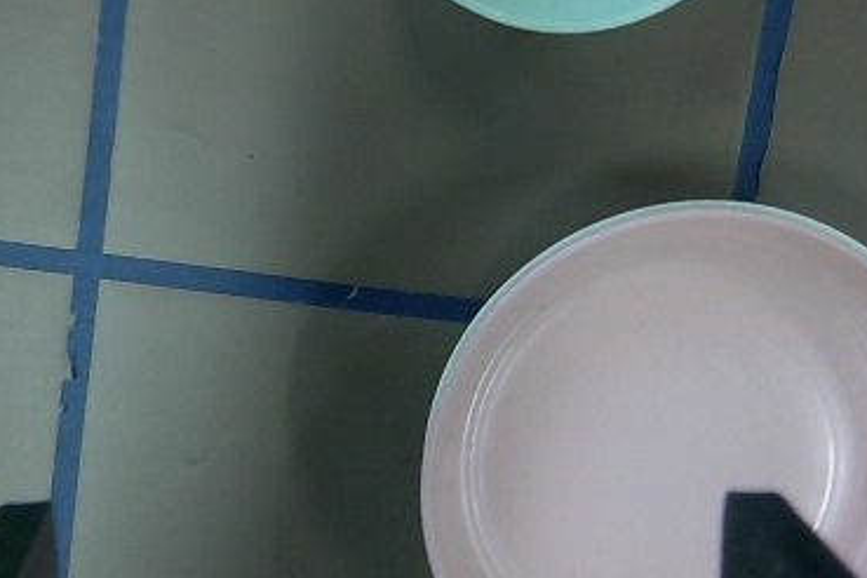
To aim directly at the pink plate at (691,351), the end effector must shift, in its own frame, down.
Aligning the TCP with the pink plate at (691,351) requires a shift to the right.
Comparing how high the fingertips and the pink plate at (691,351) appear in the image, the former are lower.
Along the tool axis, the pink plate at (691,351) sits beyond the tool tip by 0.251 metres.
